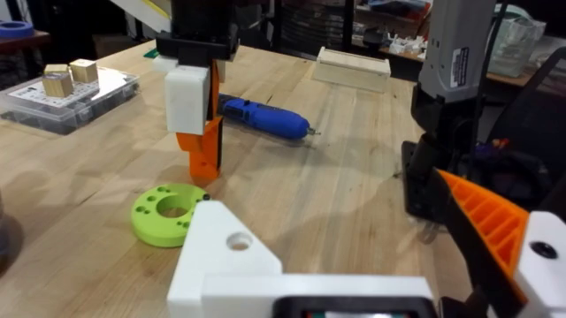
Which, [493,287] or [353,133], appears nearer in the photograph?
[493,287]

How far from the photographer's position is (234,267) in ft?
0.314

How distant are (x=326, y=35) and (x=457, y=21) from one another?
158.2 centimetres

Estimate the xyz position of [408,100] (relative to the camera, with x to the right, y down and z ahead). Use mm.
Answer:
(310, -151, 781)

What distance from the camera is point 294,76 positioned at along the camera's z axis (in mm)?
825

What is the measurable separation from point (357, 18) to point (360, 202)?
62.67 inches

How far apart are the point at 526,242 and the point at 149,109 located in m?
0.588

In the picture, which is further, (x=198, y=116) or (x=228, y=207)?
(x=228, y=207)

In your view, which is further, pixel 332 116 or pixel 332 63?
pixel 332 63

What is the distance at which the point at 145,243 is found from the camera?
34.2 centimetres

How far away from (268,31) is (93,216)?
5.822ft

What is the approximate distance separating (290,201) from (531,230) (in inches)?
12.78

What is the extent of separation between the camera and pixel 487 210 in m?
0.131

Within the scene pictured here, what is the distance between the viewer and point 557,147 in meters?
0.680

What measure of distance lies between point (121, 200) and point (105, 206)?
1.8cm

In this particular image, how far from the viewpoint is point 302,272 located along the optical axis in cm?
33.7

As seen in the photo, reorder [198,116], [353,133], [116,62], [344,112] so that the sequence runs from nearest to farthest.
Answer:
[198,116] < [353,133] < [344,112] < [116,62]

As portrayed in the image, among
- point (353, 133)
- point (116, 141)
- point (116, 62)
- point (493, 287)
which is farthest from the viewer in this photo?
point (116, 62)

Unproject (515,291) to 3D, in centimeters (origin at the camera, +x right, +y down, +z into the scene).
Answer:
(7.4, 4.1, 10.1)

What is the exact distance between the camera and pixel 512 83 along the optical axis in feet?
4.766

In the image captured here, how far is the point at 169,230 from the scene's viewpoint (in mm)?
335

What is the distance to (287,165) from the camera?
494 millimetres

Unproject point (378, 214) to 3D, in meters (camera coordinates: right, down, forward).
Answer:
(0.130, 0.069, 0.427)
